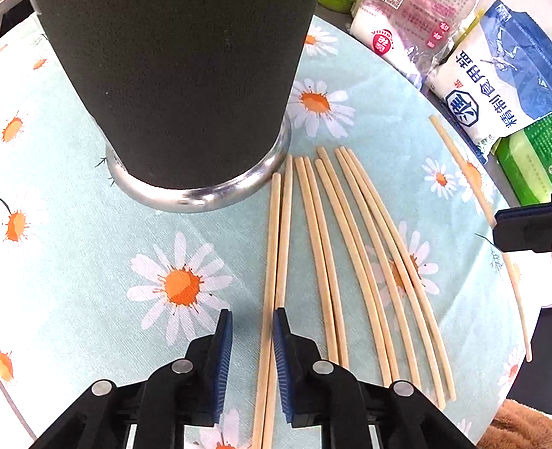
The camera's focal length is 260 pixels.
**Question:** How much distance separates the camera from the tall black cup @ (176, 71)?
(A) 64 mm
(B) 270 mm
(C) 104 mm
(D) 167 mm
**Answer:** A

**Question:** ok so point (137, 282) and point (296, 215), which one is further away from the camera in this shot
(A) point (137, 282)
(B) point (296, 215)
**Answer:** B

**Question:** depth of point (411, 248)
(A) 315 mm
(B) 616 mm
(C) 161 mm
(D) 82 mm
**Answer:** C

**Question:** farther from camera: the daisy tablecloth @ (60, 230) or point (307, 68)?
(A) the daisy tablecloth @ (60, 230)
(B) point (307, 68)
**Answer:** B

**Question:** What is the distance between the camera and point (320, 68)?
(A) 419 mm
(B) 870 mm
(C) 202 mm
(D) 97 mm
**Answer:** C

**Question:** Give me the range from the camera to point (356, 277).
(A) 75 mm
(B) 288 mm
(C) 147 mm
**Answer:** C

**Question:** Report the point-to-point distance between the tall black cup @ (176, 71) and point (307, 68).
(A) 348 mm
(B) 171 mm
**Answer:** B

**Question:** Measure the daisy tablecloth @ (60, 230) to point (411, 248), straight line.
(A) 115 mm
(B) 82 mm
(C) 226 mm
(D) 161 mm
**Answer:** C

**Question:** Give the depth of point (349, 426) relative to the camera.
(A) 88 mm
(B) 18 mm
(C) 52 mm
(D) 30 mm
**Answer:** C

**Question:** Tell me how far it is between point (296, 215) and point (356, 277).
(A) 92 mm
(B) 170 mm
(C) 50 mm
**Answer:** C

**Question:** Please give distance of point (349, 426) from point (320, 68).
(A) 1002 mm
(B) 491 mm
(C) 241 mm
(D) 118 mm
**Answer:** C

